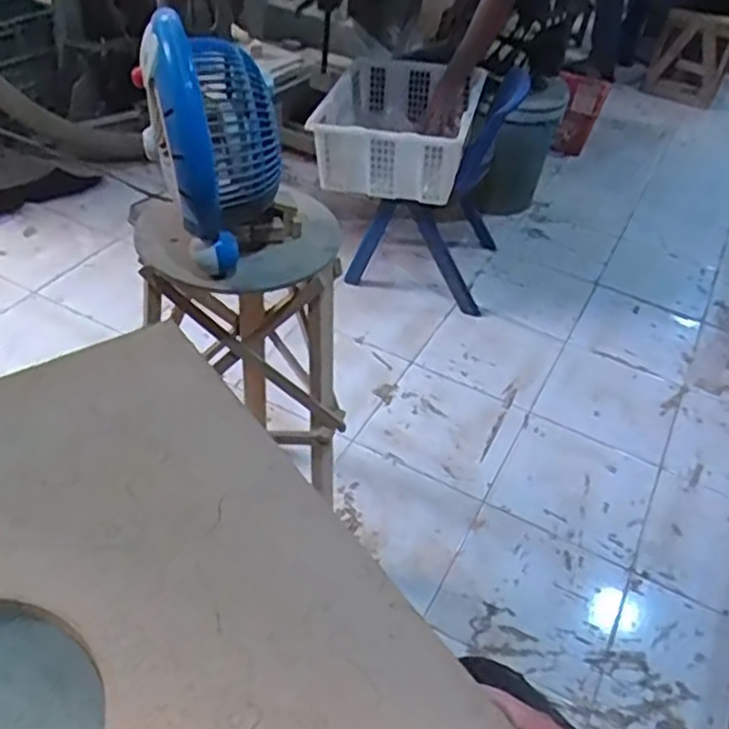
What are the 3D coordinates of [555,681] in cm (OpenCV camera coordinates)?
(30.9, 51.4, 118.3)

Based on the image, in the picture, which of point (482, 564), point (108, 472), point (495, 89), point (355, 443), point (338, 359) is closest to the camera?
point (108, 472)

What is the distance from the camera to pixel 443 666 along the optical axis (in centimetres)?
46.4

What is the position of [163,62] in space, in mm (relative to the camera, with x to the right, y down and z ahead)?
(-205, -307, 744)

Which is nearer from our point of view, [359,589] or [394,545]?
[359,589]

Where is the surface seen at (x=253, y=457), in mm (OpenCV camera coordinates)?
(-87, 72, 571)

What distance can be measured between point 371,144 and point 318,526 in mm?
1281

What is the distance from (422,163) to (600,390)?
680 mm

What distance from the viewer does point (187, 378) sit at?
63.0 centimetres

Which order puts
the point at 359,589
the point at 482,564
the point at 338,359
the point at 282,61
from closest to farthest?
the point at 359,589
the point at 482,564
the point at 338,359
the point at 282,61

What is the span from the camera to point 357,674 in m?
0.454

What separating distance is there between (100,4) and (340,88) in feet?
3.610

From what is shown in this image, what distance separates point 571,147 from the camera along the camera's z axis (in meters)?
2.753

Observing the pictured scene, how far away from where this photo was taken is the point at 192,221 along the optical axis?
0.823 m

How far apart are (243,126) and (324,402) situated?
16.06 inches

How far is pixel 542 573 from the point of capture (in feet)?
4.384

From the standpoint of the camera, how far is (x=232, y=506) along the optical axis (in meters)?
0.538

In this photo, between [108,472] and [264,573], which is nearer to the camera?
[264,573]

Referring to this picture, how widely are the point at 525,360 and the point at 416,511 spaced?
58.7 centimetres

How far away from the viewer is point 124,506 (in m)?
0.539

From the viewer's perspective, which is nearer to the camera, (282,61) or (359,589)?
(359,589)

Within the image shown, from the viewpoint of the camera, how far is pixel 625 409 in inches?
66.95

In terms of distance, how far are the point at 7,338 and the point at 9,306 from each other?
126mm
